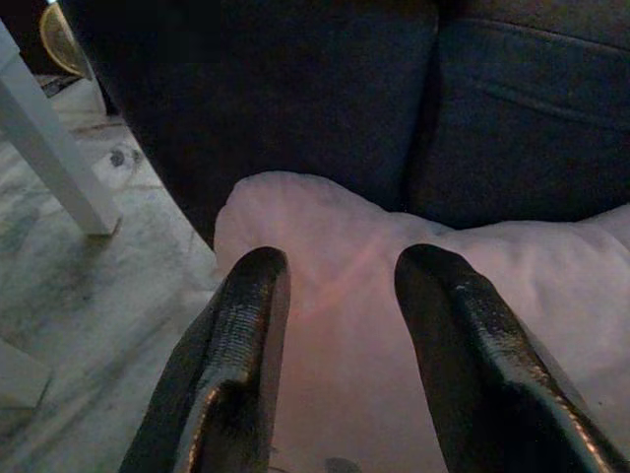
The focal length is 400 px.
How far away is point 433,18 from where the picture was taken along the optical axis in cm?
23.1

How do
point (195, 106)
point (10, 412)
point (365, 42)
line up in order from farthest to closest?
point (10, 412)
point (195, 106)
point (365, 42)

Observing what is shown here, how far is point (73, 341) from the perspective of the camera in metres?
0.59

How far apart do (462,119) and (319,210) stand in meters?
0.12

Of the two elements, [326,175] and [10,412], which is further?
[10,412]

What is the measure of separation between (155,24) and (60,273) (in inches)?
23.24

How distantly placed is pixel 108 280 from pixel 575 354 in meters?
0.66

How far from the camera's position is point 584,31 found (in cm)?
23.9

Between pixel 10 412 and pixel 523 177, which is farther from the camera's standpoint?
pixel 10 412

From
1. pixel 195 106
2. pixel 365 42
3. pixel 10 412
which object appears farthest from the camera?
pixel 10 412

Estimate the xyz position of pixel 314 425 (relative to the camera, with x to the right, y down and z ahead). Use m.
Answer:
(-0.004, 0.155, 0.328)

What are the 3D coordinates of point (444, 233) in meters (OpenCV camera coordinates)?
(0.097, -0.003, 0.310)

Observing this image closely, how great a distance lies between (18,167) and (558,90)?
98.6 cm

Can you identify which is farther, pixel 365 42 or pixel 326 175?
pixel 326 175

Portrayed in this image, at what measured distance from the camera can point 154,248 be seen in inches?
27.62

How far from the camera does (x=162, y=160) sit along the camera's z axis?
1.081ft

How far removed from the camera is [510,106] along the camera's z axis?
0.26 m

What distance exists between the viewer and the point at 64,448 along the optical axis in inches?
19.91

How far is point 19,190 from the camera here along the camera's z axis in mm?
802

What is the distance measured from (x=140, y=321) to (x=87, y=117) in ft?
1.89

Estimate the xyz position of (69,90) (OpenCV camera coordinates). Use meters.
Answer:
(-0.624, -0.366, 0.991)

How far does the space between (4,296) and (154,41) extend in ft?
2.03

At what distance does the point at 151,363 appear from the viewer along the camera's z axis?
57.1 centimetres
